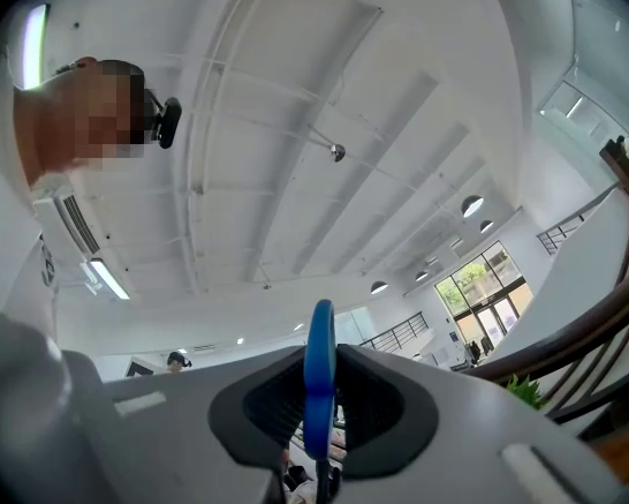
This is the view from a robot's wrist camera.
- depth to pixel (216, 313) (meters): 4.2
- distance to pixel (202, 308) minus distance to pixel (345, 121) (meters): 1.8
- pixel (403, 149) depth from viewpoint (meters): 2.9
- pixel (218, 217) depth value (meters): 2.8
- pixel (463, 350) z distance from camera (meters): 5.0
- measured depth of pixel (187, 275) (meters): 3.5
